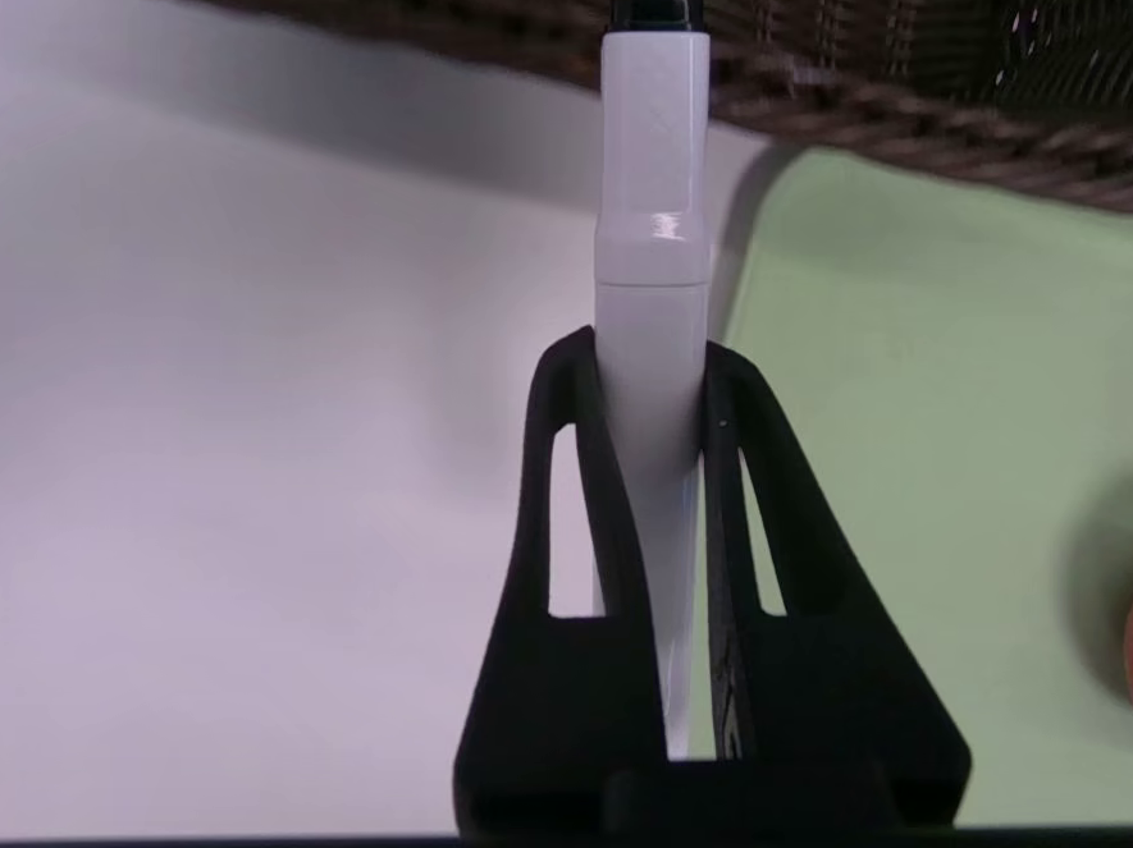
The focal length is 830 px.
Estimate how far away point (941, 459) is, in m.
0.27
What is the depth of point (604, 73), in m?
0.11
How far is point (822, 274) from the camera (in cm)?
26.8
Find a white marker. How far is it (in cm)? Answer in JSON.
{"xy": [649, 310], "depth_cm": 11.5}
